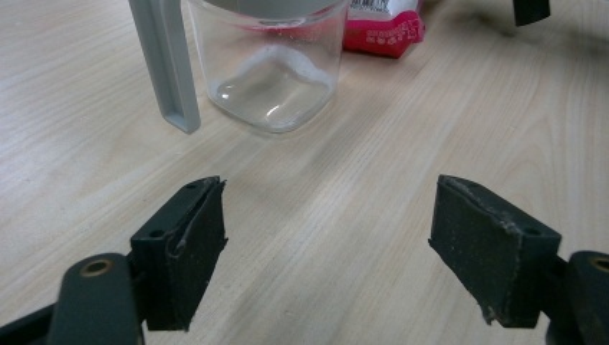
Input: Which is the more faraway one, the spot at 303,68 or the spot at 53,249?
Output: spot at 303,68
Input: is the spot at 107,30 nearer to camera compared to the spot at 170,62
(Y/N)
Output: N
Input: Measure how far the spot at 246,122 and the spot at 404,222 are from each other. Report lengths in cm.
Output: 10.8
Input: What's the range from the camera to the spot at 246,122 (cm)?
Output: 19.1
